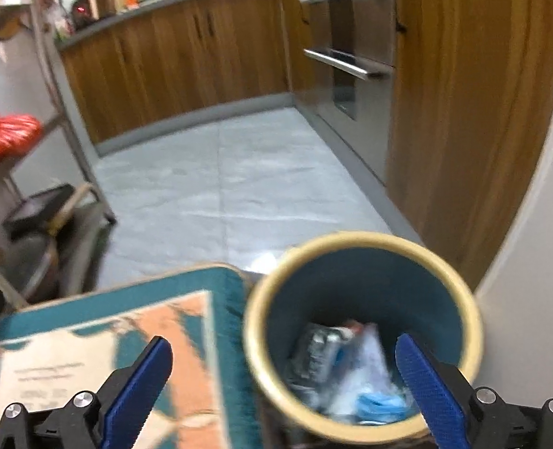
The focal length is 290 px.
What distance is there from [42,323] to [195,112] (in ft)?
4.582

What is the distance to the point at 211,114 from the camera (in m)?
1.527

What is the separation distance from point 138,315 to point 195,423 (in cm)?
17.2

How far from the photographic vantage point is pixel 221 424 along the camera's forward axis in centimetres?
23.1

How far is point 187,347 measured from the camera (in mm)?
305

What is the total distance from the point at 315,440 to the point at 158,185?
1.032 metres

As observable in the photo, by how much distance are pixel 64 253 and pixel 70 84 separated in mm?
1150

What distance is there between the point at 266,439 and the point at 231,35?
5.247ft

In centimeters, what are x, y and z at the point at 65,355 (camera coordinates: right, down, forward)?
(-31.2, 17.9, 30.7)

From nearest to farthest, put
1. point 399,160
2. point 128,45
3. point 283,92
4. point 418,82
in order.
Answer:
1. point 418,82
2. point 399,160
3. point 128,45
4. point 283,92

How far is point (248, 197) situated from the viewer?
36.89 inches

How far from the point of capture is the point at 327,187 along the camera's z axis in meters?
0.930

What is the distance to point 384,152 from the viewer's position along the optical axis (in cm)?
66.4

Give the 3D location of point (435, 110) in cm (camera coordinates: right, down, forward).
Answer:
(27.1, -20.7, 42.2)

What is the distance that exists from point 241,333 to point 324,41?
926mm

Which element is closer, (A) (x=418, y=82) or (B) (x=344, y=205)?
(A) (x=418, y=82)

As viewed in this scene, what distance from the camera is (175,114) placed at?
4.859 ft

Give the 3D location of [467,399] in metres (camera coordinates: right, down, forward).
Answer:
(0.055, 0.048, 0.058)

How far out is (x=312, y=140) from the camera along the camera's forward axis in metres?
1.212

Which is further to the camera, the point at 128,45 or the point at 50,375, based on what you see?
the point at 128,45

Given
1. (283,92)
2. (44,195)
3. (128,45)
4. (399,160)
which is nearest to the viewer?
(399,160)

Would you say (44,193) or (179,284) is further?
(44,193)

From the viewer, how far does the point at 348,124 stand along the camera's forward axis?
84.8 cm
